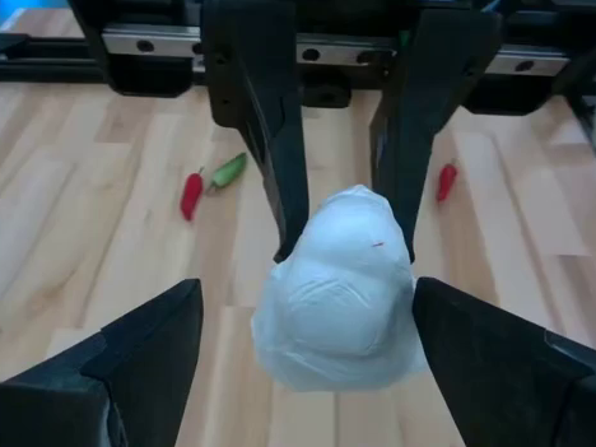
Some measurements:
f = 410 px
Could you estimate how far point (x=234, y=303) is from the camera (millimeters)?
330 millimeters.
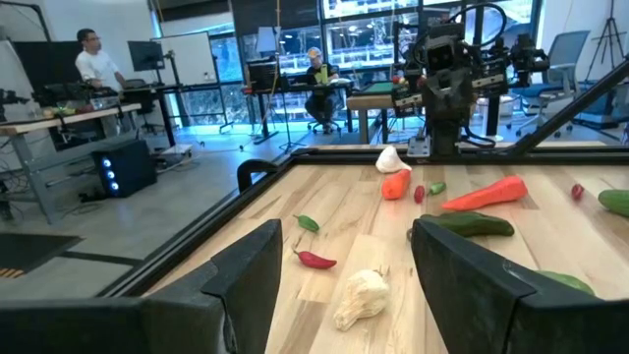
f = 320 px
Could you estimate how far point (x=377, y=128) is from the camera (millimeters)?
2930 millimeters.
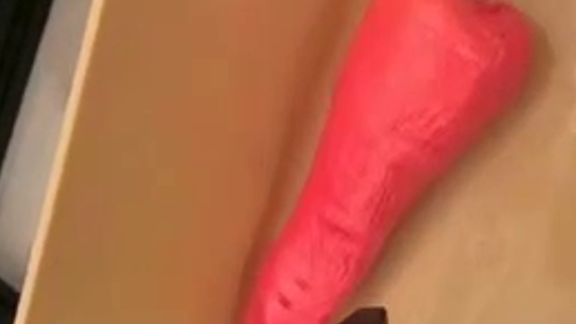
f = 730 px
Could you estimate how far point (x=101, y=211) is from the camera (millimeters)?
174 millimeters.
